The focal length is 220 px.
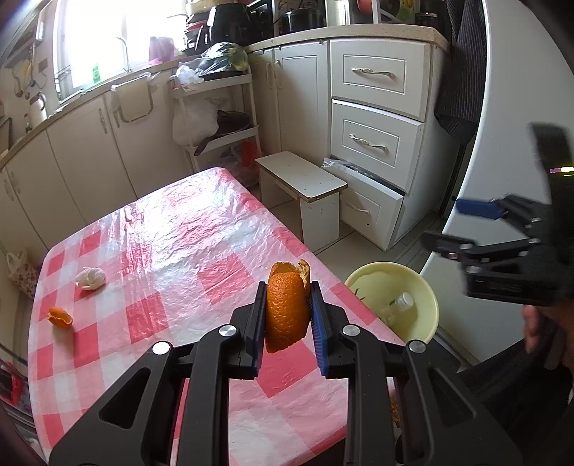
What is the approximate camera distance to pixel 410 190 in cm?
57.0

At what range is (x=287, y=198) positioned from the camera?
1.04m

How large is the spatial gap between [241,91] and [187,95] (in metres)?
0.41

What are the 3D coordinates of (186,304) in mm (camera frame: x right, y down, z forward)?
(-109, 78, 217)

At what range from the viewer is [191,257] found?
0.880ft

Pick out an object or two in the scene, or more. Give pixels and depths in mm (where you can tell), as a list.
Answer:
- wire shelf rack [219, 108]
- crumpled white tissue [90, 278]
- small orange peel scrap [60, 316]
- white step stool [305, 186]: 696 mm

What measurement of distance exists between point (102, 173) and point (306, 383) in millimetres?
1240

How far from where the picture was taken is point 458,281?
379 millimetres

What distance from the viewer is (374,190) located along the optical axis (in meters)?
0.63

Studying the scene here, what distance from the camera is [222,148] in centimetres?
113.1

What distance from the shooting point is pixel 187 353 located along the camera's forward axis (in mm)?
71

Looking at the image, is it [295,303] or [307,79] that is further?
[307,79]

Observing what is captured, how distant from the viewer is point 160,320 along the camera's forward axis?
200mm

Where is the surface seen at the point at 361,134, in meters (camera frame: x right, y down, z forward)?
(0.234, -0.306, 0.611)

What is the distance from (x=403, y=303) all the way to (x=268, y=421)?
0.45 meters

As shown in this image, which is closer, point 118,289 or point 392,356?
point 392,356

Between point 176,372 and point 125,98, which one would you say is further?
point 125,98

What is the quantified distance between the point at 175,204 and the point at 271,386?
1.099 feet
